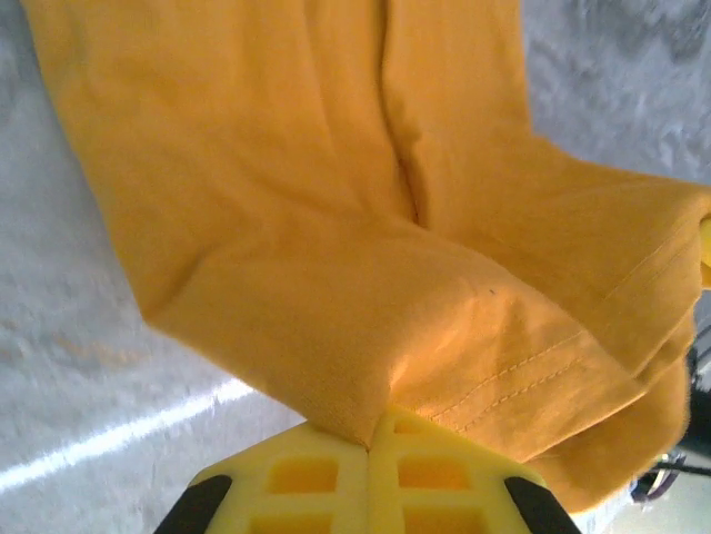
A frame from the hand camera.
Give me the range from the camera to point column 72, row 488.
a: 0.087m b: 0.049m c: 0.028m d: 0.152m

d

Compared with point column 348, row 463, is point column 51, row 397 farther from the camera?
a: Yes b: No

a

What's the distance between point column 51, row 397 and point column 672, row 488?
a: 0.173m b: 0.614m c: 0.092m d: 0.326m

b

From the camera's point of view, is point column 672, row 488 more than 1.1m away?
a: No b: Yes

a

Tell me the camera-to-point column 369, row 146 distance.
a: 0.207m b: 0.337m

a

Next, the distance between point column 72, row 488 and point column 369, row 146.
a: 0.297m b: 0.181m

b

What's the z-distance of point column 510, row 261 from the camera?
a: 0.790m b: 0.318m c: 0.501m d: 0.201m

d

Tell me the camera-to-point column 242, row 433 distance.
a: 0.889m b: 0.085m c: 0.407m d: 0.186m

d

